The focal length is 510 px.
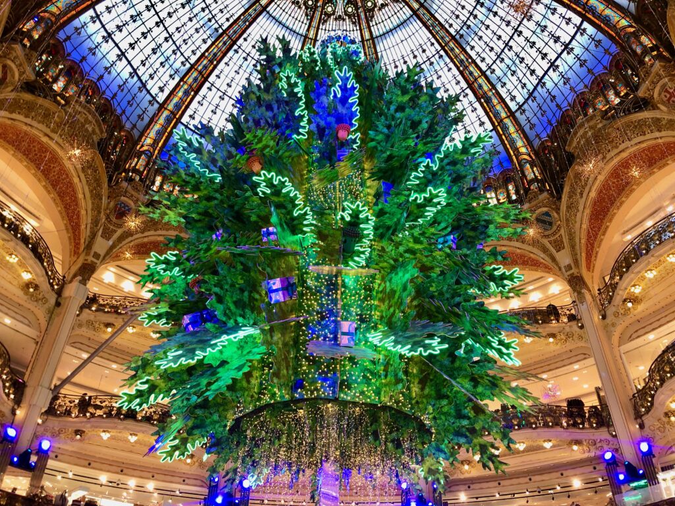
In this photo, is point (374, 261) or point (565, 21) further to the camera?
point (565, 21)

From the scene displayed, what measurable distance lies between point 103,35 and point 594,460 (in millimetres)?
20237

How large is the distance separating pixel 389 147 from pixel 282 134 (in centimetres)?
127

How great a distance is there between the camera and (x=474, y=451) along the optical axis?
523cm

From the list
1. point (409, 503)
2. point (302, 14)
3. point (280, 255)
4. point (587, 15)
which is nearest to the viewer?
point (280, 255)

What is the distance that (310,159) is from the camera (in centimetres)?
602

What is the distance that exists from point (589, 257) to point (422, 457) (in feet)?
45.2

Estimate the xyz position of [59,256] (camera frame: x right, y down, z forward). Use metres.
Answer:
(-9.76, 0.13, 17.94)

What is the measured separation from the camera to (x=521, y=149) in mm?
18266

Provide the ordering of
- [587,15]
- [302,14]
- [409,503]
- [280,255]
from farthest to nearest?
[302,14], [587,15], [409,503], [280,255]

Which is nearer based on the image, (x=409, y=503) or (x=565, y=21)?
(x=409, y=503)

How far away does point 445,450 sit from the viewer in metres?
5.52

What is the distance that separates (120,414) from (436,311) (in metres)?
13.3

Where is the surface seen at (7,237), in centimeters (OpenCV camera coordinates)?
(-887, -42, 1373)

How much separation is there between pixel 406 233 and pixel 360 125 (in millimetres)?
1667

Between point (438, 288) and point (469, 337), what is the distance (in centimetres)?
59

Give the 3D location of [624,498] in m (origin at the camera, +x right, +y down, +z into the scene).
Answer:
(6.86, 5.87, 12.21)

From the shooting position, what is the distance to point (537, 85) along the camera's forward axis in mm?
17031

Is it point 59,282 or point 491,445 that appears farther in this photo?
point 59,282

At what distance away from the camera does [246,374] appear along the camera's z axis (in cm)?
544

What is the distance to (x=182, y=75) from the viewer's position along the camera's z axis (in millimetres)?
17625

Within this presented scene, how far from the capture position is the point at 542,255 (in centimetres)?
1794

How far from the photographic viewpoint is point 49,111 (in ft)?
49.1
